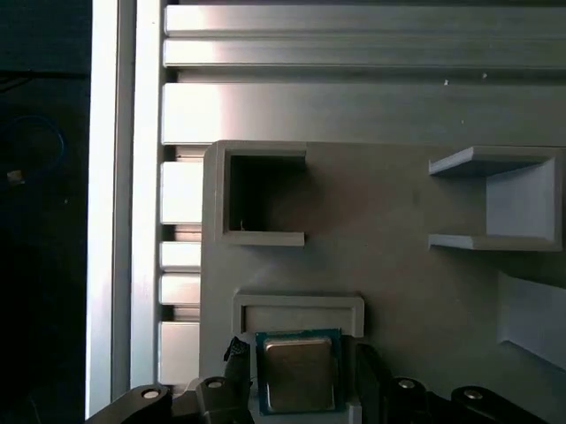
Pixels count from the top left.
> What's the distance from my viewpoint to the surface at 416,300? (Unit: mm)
roughly 165 millimeters
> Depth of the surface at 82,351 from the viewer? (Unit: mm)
roughly 1027 millimeters
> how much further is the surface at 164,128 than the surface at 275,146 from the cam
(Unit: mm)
roughly 43 millimeters
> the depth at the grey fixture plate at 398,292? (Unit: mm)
roughly 165 millimeters
